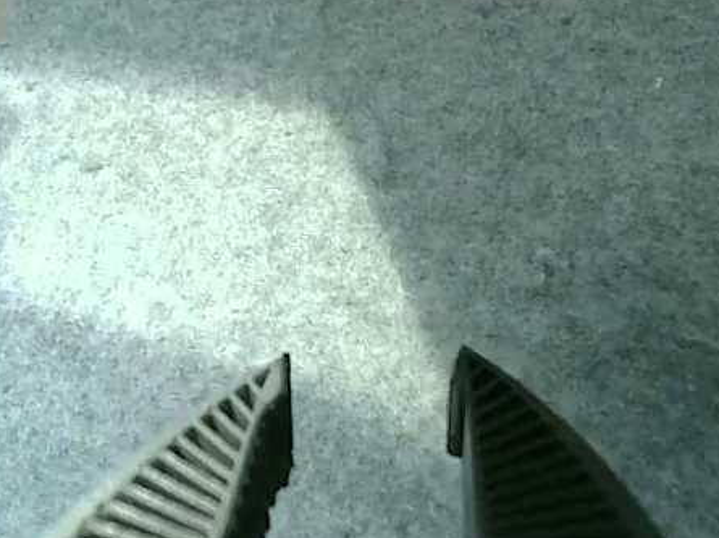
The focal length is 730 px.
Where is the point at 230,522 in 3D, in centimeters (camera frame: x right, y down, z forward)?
(-1.6, 3.1, 8.9)

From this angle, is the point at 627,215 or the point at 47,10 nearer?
the point at 627,215

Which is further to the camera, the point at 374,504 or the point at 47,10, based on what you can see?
the point at 47,10

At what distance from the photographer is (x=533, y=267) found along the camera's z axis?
24.8 centimetres

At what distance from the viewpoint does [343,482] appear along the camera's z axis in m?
0.24

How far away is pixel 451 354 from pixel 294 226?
3.08 inches

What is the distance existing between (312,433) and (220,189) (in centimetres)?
10.4

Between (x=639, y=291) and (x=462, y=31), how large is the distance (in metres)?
0.12

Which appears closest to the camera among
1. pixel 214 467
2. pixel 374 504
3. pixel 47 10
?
pixel 214 467

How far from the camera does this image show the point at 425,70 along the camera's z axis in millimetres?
286

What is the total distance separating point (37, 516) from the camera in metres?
0.27

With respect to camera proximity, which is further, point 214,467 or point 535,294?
point 535,294

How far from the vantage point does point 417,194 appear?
269 millimetres

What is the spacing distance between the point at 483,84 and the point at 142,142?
5.65 inches

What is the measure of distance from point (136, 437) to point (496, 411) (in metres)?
0.19

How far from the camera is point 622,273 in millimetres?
239

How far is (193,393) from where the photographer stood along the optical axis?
0.27 meters

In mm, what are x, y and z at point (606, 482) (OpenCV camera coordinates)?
(31, 27, 93)

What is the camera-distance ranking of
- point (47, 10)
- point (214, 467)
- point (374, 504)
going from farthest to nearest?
point (47, 10) → point (374, 504) → point (214, 467)

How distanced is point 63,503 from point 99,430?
0.03 m

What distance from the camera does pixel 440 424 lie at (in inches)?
9.48

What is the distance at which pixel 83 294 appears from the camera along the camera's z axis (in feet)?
0.96

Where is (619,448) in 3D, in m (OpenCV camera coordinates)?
(0.080, 0.055, 0.224)
